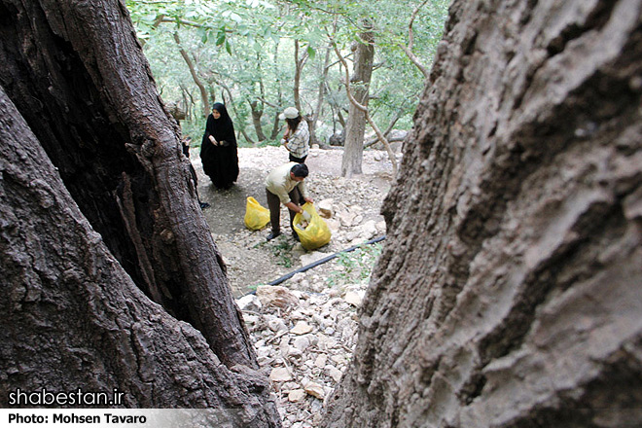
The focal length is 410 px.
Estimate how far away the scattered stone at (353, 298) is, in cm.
303.9
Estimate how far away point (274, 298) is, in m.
3.10
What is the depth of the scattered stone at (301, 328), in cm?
258.0
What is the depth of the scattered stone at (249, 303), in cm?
291.0
